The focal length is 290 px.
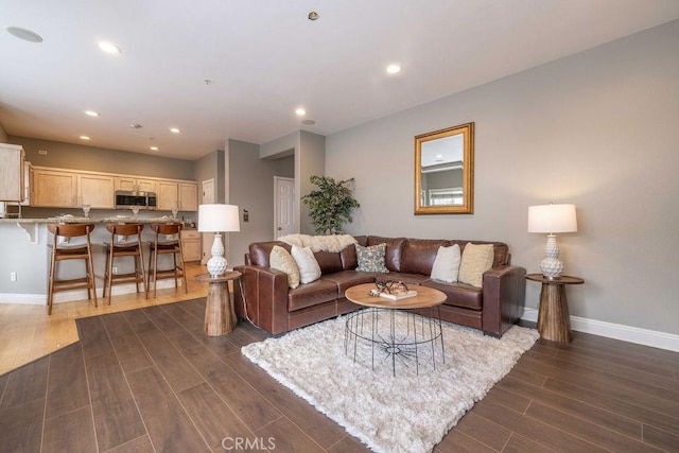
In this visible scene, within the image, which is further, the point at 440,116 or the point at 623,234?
the point at 440,116

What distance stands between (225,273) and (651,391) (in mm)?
3477

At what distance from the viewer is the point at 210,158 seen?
694 centimetres

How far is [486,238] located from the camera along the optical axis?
3559 millimetres

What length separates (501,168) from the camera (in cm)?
343

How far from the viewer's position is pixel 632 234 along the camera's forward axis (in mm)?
2654

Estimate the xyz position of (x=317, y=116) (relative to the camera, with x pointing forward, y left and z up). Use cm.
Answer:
(453, 34, 174)

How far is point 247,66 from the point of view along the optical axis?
307cm

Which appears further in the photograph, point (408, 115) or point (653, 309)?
point (408, 115)

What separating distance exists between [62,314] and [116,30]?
319cm

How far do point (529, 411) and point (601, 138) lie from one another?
2661mm

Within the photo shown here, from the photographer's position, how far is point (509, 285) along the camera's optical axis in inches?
112

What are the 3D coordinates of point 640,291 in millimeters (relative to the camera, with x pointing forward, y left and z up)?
(2619, -2744, -590)

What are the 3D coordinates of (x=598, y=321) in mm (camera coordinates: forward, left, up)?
(2828, -2556, -941)

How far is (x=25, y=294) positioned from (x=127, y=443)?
12.8 feet

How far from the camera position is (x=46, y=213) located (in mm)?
6004

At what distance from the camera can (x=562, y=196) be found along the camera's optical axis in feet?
9.92

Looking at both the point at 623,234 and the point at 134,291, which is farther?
the point at 134,291

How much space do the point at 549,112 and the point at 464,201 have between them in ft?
4.15

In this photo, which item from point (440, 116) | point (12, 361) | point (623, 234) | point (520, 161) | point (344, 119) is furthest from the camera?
point (344, 119)

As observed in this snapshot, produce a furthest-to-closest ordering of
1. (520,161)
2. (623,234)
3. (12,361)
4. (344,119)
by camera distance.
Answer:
(344,119)
(520,161)
(623,234)
(12,361)

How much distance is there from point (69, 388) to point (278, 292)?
153 centimetres

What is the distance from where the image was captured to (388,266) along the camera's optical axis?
398cm
